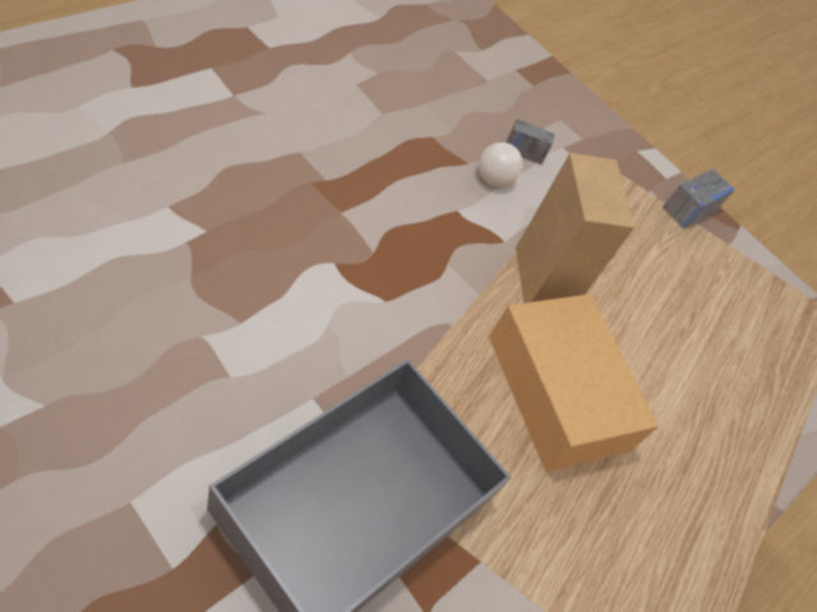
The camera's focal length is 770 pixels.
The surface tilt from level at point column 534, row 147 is 90°.
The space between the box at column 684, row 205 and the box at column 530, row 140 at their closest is 7.1 inches.
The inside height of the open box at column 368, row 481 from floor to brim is 2.2 inches.
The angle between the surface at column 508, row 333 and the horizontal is 90°.
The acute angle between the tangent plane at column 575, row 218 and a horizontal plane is 90°.
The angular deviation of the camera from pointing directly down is 37°.
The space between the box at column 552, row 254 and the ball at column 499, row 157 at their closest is 3.5 inches.
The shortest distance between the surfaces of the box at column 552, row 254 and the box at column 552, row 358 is 0.5 inches.
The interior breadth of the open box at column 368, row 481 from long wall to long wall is 5.8 inches.
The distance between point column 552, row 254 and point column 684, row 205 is 12.0 inches.
